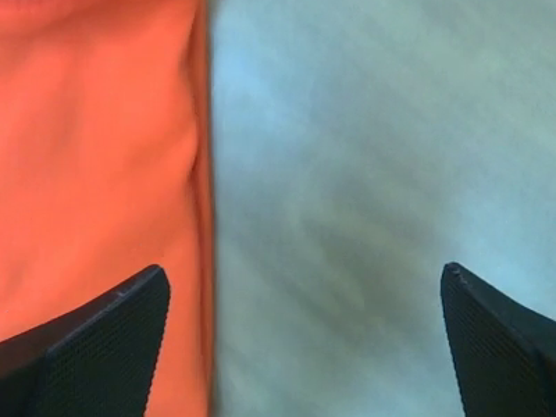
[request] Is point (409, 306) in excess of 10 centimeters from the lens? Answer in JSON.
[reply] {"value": true}
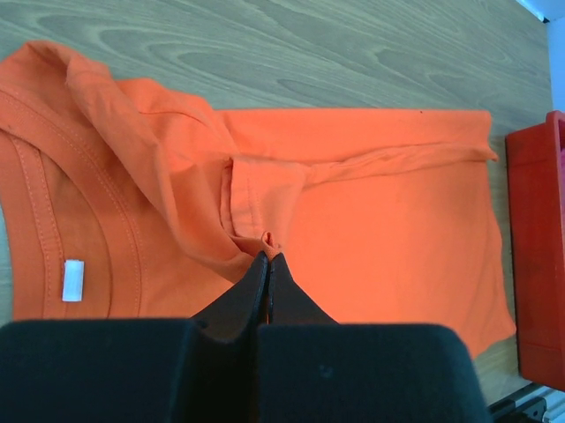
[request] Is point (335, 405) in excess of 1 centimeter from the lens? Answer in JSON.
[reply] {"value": true}
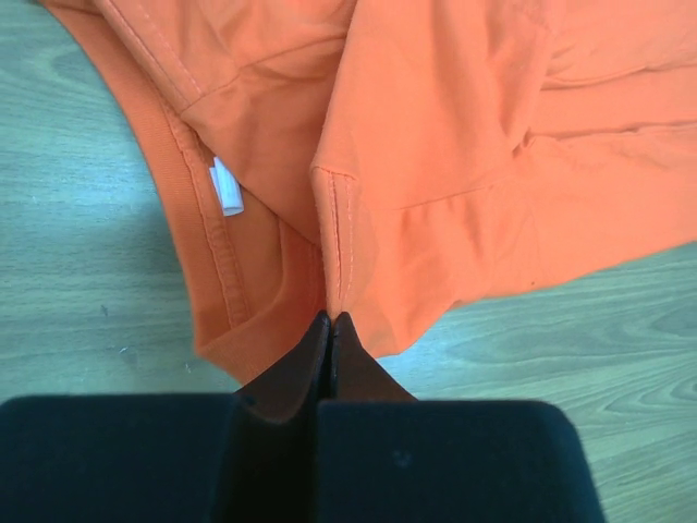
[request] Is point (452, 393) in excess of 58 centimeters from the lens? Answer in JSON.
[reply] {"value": false}
